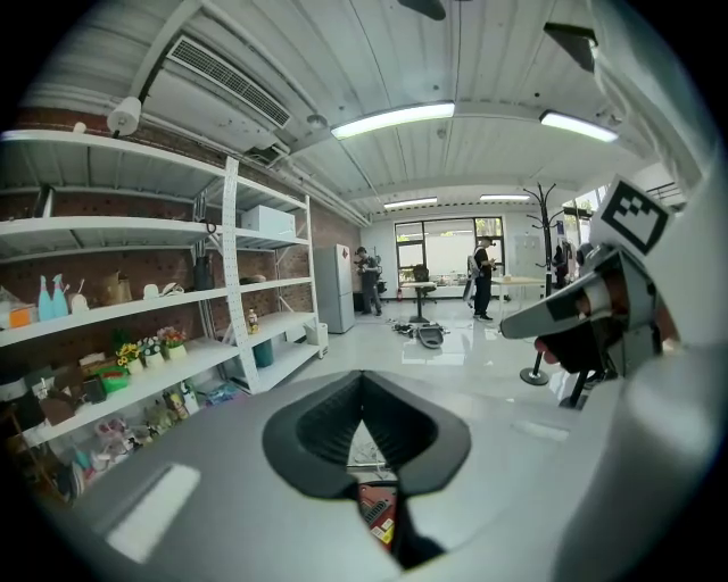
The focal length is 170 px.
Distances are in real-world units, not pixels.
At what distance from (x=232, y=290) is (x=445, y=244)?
4876mm

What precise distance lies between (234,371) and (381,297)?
426.3 centimetres

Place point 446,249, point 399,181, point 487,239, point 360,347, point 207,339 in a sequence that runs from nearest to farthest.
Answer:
point 207,339, point 360,347, point 487,239, point 399,181, point 446,249

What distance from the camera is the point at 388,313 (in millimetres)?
3597

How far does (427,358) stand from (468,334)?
2.935ft

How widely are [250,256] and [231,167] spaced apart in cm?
94.5

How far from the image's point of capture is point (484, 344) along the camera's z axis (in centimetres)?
175.1

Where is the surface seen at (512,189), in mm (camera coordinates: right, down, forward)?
(3185, -2233, 2680)

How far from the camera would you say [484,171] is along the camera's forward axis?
225.8cm

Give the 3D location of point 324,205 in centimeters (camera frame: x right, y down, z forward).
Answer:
(-72.1, -162.3, 293.4)

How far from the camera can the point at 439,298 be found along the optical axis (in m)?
4.60

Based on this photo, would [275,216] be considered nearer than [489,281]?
Yes

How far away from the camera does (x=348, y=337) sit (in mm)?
2438

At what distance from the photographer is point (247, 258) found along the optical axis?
154.2 cm

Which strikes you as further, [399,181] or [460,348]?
[399,181]

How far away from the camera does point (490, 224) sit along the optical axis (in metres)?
4.06

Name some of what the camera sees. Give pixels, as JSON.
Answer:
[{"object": "red vacuum", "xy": [375, 508]}]

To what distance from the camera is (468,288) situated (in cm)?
263.8
